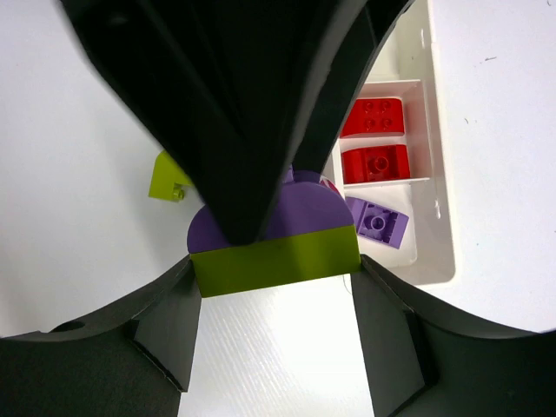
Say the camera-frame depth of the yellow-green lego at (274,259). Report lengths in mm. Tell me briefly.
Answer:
The depth is 127 mm.
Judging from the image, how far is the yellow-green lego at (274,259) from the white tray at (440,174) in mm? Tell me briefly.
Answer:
I'd say 209 mm.
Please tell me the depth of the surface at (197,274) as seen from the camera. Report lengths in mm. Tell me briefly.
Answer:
It's about 129 mm away.
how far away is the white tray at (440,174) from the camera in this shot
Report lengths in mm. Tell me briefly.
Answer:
Somewhere near 281 mm.
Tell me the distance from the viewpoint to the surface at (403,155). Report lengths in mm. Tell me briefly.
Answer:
It's about 311 mm away.
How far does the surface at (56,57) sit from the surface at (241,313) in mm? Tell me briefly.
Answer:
That's roughly 287 mm.
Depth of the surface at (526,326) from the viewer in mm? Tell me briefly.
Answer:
341 mm or so.
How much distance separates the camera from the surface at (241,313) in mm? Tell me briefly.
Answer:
That's 315 mm.
